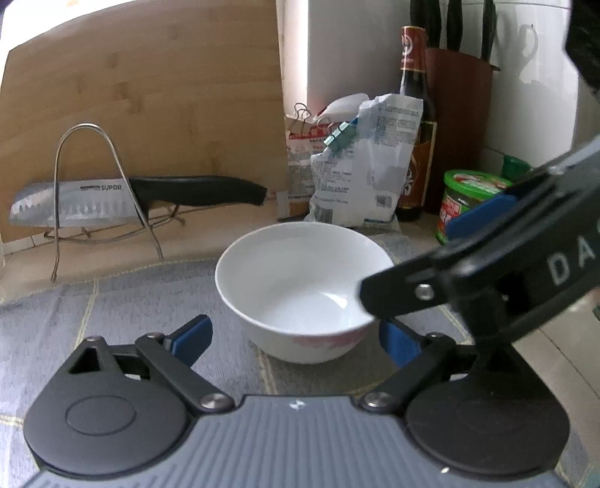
Prompt: Is the grey checked mat at [112, 319] farther from the camera than the knife block at [461, 112], or is it the other way around?
Response: knife block

Prompt: Depth to the leaning bamboo board at [149, 94], please. Report lengths in centimeters.
Response: 21.3

Prompt: What's the distance from my viewpoint to the white bowl at [303, 289] in centimeters?
Response: 21.2

Prompt: Which one is deeper in the image, the dark bottle at [422, 169] or pixel [129, 318]?
Response: dark bottle at [422, 169]

Prompt: What is the distance between the grey checked mat at [112, 319] and the leaning bamboo board at [149, 94], measured point to point in centimeters?
Response: 21.1

Prompt: Depth-wise, which is further back, pixel [147, 256] or pixel [348, 74]?
Response: pixel [348, 74]

Prompt: Looking at this photo, what's the depth of pixel [202, 220] in centimeters?
Response: 32.6

